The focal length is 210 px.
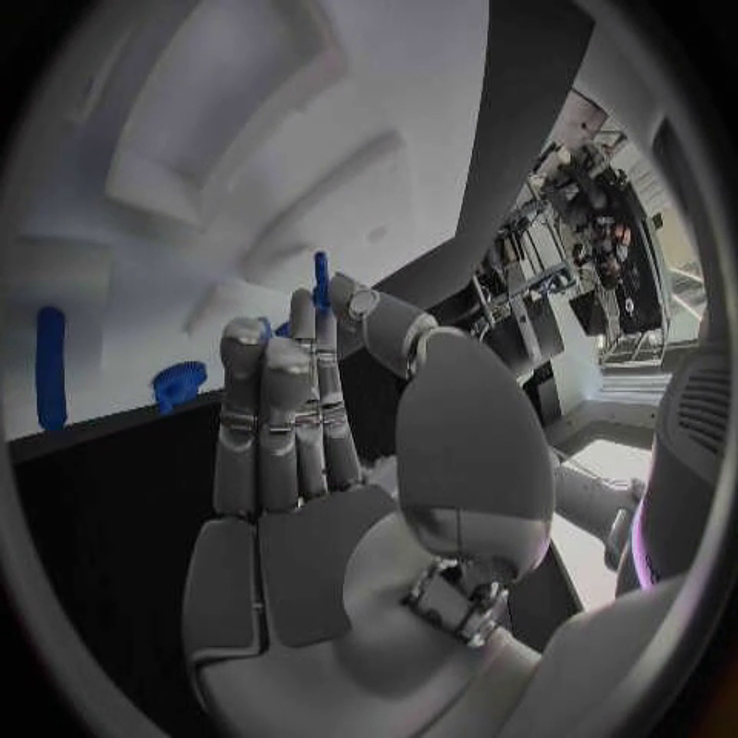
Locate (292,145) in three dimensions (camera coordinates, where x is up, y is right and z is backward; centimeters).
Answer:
(7.3, -2.9, -6.3)

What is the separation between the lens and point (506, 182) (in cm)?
14.4

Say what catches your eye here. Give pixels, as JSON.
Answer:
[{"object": "blue peg", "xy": [322, 280]}]

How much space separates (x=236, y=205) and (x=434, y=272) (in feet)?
1.038

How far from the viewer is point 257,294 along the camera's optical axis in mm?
142

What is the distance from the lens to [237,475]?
71mm

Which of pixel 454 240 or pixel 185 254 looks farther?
pixel 454 240

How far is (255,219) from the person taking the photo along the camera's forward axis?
87 millimetres

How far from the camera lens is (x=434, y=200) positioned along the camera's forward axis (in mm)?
137

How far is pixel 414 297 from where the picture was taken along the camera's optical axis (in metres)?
0.424

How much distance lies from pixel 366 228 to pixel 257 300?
94 millimetres

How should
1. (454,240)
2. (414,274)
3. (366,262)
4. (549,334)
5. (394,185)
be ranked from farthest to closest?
1. (549,334)
2. (414,274)
3. (454,240)
4. (366,262)
5. (394,185)

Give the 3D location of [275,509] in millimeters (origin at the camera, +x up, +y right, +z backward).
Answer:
(-47, -36, -74)

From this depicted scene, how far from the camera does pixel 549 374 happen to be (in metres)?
2.327

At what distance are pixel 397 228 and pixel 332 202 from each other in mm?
72

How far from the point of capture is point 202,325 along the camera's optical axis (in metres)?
0.128

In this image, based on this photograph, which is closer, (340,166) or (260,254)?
(340,166)

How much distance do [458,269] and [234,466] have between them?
43.2 cm
